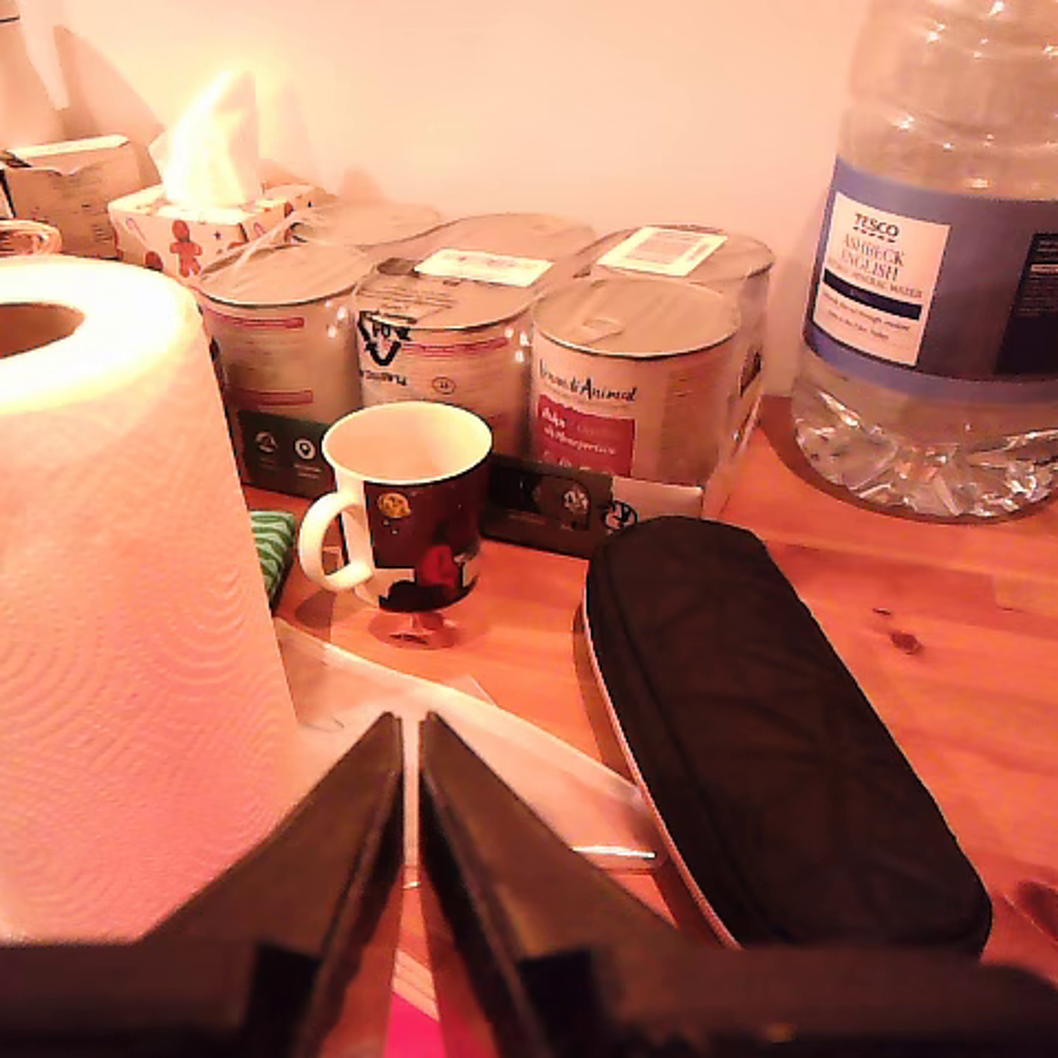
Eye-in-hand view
1. The mug — how wide is it in reality? I need it in centimetres.
7.6 cm.
2. Please estimate the real-world length of the mug, taking its longest visible dimension. I need it in centimetres.
10.7 cm.
